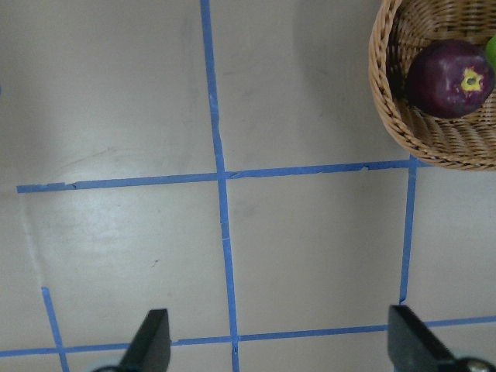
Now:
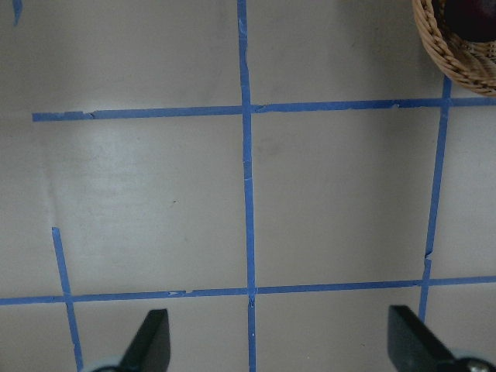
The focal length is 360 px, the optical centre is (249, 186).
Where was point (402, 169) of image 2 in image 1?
[373, 225]
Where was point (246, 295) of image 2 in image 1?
[230, 343]
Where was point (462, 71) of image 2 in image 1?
[421, 148]
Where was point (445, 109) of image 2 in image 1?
[413, 170]
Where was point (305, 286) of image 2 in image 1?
[285, 333]
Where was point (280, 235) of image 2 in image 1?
[259, 288]
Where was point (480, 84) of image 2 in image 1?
[441, 159]
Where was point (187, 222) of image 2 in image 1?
[169, 279]
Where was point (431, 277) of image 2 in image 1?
hidden
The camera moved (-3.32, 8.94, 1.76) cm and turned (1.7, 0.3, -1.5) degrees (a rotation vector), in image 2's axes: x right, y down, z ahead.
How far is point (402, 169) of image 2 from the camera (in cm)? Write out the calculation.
Same point in image 1: (373, 225)
Lens distortion: small
With the camera's turn undone = (373, 225) rotated by (-1.7, -0.3, 1.5) degrees = (370, 239)
Disparity in y = 239 - 169 = 70 px
Pixels from centre = 239 - 186 = 53 px
Depth = (focal length * move down - pixels from centre * move ahead) / disparity = (360 * 8.94 - 53 * 1.76) / 70 = (3218.4 - 93.28) / 70 = 3125.12 / 70 = 44.6 cm
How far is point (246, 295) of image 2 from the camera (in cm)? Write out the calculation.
Same point in image 1: (230, 343)
Lens distortion: small
With the camera's turn undone = (230, 343) rotated by (-1.7, -0.3, 1.5) degrees = (224, 355)
Disparity in y = 355 - 295 = 60 px
Pixels from centre = 355 - 186 = 169 px
Depth = (focal length * move down - pixels from centre * move ahead) / disparity = (360 * 8.94 - 169 * 1.76) / 60 = (3218.4 - 297.44) / 60 = 2920.96 / 60 = 48.7 cm
